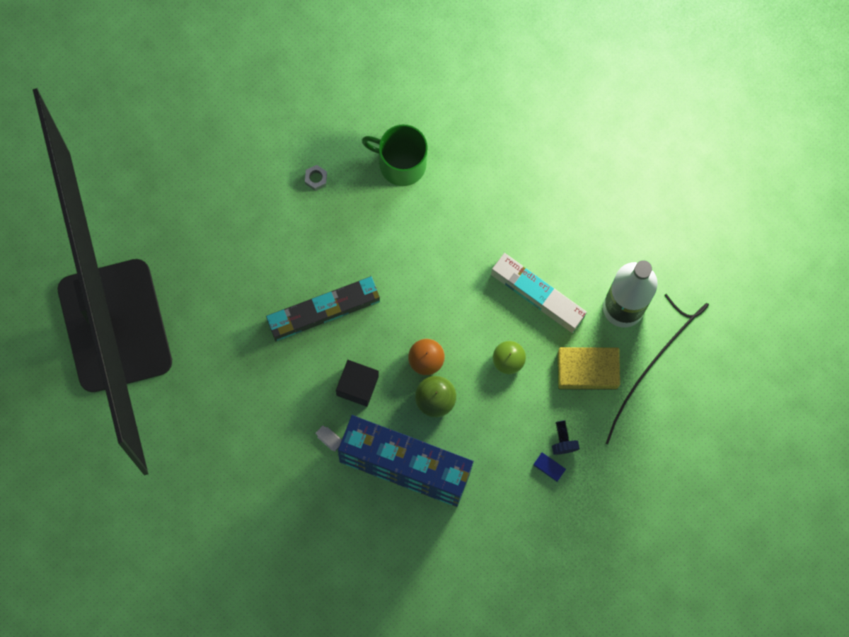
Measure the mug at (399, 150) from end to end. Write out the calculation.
Physical span ≈ 10.5 cm
Edges: (387, 130), (418, 179)
Span in the image = sqrt((418 - 387)^2 + (179 - 130)^2) = 58 px
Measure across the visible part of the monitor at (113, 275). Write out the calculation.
Physical span ≈ 16.7 cm
Edges: (57, 289), (148, 267)
Span in the image = sqrt((148 - 57)^2 + (289 - 267)^2) = 94 px
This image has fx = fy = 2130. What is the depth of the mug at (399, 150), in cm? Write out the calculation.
Distance from the camera = focal length * physical span / span in the image = 2130 * 10.5 / 58 = 385.6 cm
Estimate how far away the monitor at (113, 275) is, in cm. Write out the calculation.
Distance from the camera = focal length * physical span / span in the image = 2130 * 16.7 / 94 = 378.4 cm
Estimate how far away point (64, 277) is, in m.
3.857
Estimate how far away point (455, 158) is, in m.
3.925
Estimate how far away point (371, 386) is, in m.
3.773
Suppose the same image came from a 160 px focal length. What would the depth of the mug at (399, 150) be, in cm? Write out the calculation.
Distance from the camera = focal length * physical span / span in the image = 160 * 10.5 / 58 = 29.0 cm
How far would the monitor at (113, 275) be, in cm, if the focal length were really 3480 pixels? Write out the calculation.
Distance from the camera = focal length * physical span / span in the image = 3480 * 16.7 / 94 = 618.3 cm
